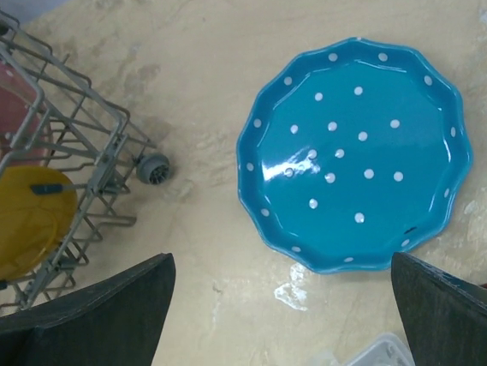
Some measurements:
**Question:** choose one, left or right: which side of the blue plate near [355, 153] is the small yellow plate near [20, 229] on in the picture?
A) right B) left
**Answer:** B) left

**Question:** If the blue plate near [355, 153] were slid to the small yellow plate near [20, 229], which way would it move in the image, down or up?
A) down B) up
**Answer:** A) down

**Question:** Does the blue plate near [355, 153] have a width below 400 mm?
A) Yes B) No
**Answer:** A) Yes

